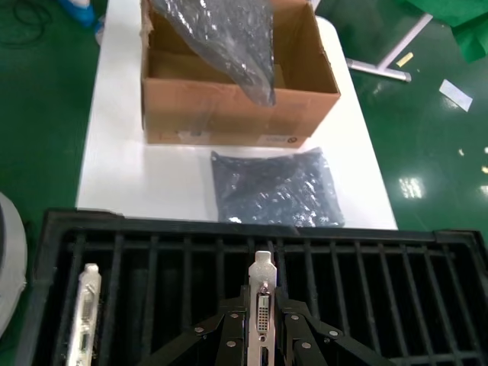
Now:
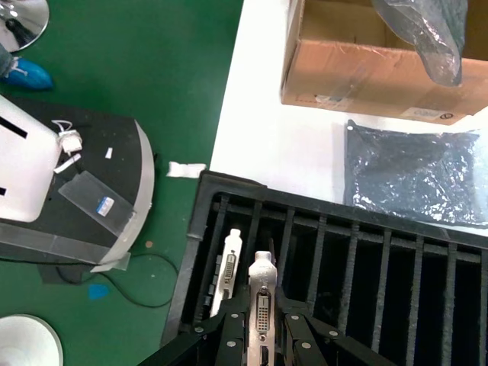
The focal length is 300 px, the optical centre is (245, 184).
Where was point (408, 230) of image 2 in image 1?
[265, 234]
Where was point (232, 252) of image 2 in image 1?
[88, 289]
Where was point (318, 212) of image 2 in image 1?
[179, 232]
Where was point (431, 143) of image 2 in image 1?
[286, 164]
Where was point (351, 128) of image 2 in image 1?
[214, 159]
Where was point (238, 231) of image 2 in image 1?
[94, 266]
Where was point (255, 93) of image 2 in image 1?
[118, 136]
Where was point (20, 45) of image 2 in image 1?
out of view
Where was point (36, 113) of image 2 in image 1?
out of view
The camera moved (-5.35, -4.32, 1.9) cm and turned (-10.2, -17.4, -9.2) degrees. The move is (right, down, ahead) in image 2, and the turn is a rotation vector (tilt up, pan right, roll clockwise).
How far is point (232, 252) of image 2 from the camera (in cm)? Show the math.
Same point in image 1: (88, 289)
Lens distortion: small
Corrected for the turn = (88, 289) rotated by (10.2, 17.4, 9.2) degrees = (186, 209)
Parallax in x = 186 - 232 = -46 px
Pixels from centre = 186 - 245 = -59 px
Depth = (focal length × move right - pixels from centre × move ahead) / parallax = (300 × (-5.35) - (-59) × 1.9) / (-46) = (-1605 - (-112.1)) / (-46) = -1492.9 / (-46) = 32.5 cm
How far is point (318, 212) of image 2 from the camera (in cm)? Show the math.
Same point in image 1: (179, 232)
Lens distortion: small
Corrected for the turn = (179, 232) rotated by (10.2, 17.4, 9.2) degrees = (269, 174)
Parallax in x = 269 - 318 = -49 px
Pixels from centre = 269 - 245 = 24 px
Depth = (focal length × move right - pixels from centre × move ahead) / parallax = (300 × (-5.35) - 24 × 1.9) / (-49) = (-1605 - 45.6) / (-49) = -1650.6 / (-49) = 33.7 cm
